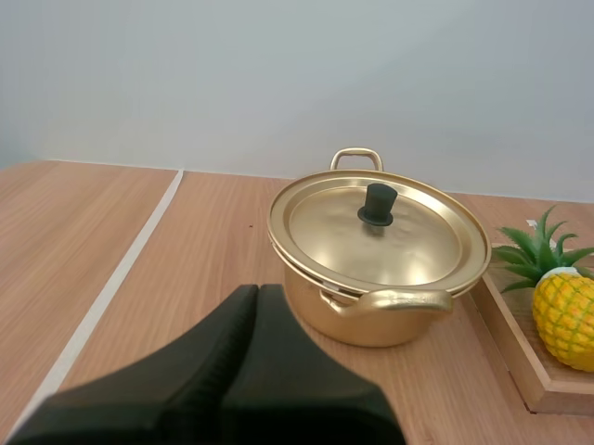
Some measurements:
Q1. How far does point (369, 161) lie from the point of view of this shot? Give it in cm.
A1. 48.2 centimetres

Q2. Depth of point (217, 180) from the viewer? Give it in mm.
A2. 488 millimetres

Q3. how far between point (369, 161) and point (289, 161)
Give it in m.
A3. 0.108 metres

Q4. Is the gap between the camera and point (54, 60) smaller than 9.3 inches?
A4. no

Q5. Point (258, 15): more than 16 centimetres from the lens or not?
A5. yes

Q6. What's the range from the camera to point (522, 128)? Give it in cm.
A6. 45.6 centimetres

